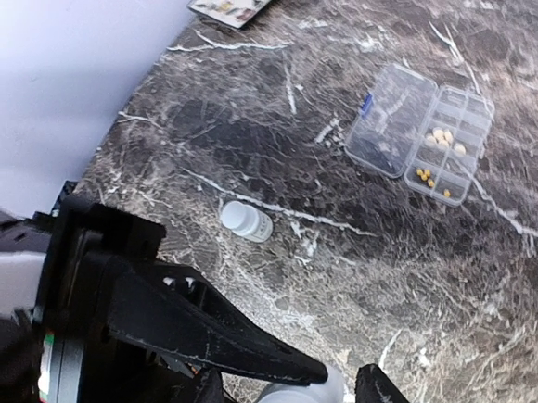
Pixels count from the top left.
To close up the packing gap between the gripper and the small white bottle at (248, 222), which direction should the small white bottle at (248, 222) be pushed, as seen from the camera, right or left?
a) left
b) right
Answer: b
Seen from the wrist camera, if the arm fetches the small white bottle at (248, 222) and brings it back to the gripper's starting point, is the trip back a move to the left?
a) yes
b) no
Answer: b
